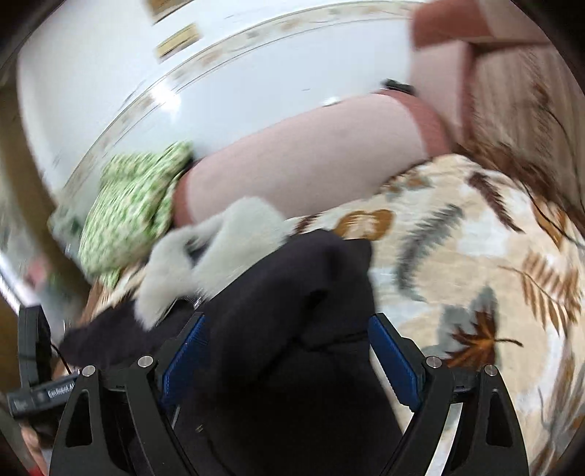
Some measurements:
> Of the two, pixel 125,161 and the leaf-print bed cover @ 457,249, which one is farther back? Reply in plain English.
The farther one is pixel 125,161.
> Need to know the nearer one: pixel 401,245 or pixel 349,218. Reply in plain English.
Pixel 401,245 sits closer.
> closer one? pixel 450,264 / pixel 298,126
Reply in plain English.
Closer: pixel 450,264
> Report the depth value at pixel 448,101. (in millimeters) Reply in plain English.
Roughly 385mm.
> How far would I have to move to get from pixel 450,264 to the leaf-print bed cover @ 457,249 in a straight line? (in millimeters) Reply in plain English.
roughly 32mm
> What's the camera's distance to pixel 340,216? (in millimeters) Reply in plain English.
Around 446mm.
> What is the direct line distance between pixel 448,101 and pixel 401,245? (in millimeters) Reply in plain English.
My estimate is 480mm.
